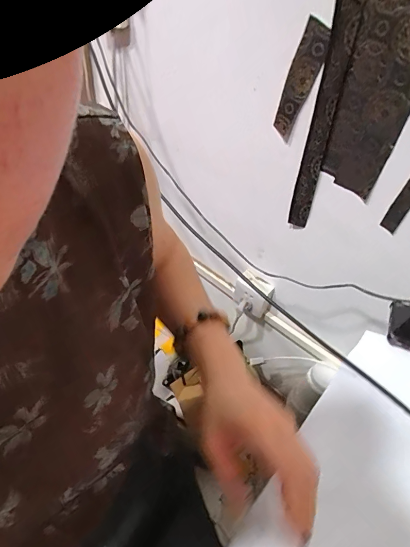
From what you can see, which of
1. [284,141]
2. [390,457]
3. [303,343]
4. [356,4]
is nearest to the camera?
[390,457]

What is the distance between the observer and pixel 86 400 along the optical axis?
0.848ft

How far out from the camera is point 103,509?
1.172 feet

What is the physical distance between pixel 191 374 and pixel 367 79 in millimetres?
692

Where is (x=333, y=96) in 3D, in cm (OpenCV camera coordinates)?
(19.9, -27.5, 55.7)

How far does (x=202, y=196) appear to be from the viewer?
830 millimetres

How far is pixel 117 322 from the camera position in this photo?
273 mm

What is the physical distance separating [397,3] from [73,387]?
1.941 ft

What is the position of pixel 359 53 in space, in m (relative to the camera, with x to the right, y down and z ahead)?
(0.219, -0.312, 0.508)

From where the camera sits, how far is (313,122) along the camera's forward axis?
1.966 ft

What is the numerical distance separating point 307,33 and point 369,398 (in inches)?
20.95

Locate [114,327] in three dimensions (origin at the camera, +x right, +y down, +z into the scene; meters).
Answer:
(-0.068, 0.041, 0.272)

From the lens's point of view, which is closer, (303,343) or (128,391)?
(128,391)

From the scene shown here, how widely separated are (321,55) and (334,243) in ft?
1.039

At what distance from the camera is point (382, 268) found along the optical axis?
0.640m

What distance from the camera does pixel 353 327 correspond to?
2.450 feet

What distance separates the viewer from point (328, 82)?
0.551 m

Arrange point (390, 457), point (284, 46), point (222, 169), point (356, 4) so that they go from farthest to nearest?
point (222, 169)
point (284, 46)
point (356, 4)
point (390, 457)

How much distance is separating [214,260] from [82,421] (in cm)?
68.9

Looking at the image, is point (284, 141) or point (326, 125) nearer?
point (326, 125)

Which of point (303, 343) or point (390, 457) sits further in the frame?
point (303, 343)

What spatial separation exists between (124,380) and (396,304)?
44.0 centimetres

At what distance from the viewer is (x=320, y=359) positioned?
83.0 cm
